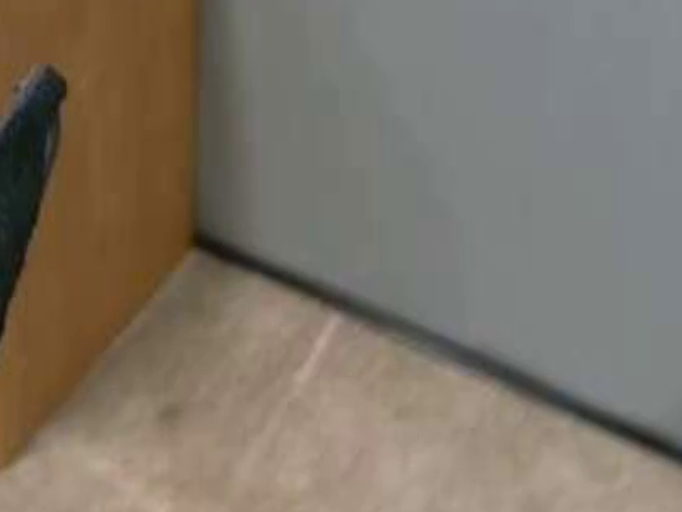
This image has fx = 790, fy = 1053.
point (x=371, y=265) minus point (x=26, y=10) depth: 245 mm
point (x=236, y=231) minus point (x=437, y=473) depth: 183 mm
point (x=302, y=327) observed depth: 842 mm
